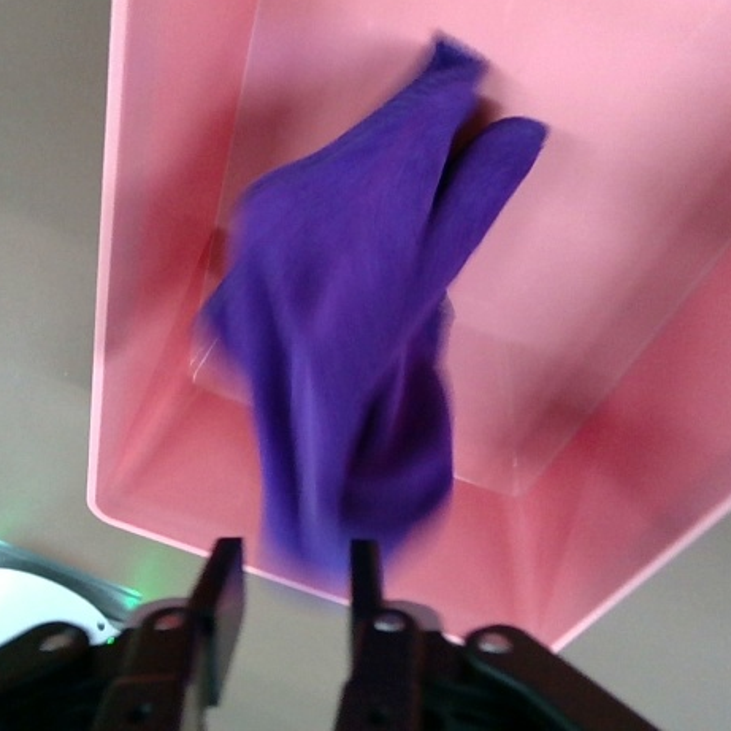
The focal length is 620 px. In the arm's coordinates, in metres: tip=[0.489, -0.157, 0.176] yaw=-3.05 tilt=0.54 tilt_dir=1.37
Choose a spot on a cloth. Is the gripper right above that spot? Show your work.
Cloth: at (352, 367)
Where the gripper would land: (331, 444)
Error right in the picture ≈ 0.005 m
Error up in the picture ≈ 0.022 m
Picture right, in the arm's axes = (cos(yaw), sin(yaw)) = (cos(-3.05), sin(-3.05)) = (-0.996, -0.091)
Picture up, in the arm's axes = (-sin(yaw), cos(yaw)) = (0.091, -0.996)
Move = error right × picture right + error up × picture up = 0.005 × (-0.996, -0.091) + 0.022 × (0.091, -0.996) = (-0.003, -0.022) m
New position = tip + move = (0.489, -0.157) + (-0.003, -0.022) = (0.486, -0.179) m
Length of the move = √((-0.003)² + (-0.022)²) = 0.022 m
Lined up (within 0.02 m)? 0.022 ≥ 0.02, so no
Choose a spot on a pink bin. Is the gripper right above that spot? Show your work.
Pink bin: at (622, 160)
Where the gripper would land: (331, 444)
Error right in the picture ≈ 0.102 m
Error up in the picture ≈ 0.061 m
Picture right, in the arm's axes = (cos(yaw), sin(yaw)) = (cos(-3.05), sin(-3.05)) = (-0.996, -0.091)
Picture up, in the arm's axes = (-sin(yaw), cos(yaw)) = (0.091, -0.996)
Move = error right × picture right + error up × picture up = 0.102 × (-0.996, -0.091) + 0.061 × (0.091, -0.996) = (-0.096, -0.070) m
New position = tip + move = (0.489, -0.157) + (-0.096, -0.070) = (0.393, -0.227) m
Length of the move = √((-0.096)² + (-0.070)²) = 0.119 m
Lined up (within 0.02 m)? 0.119 ≥ 0.02, so no
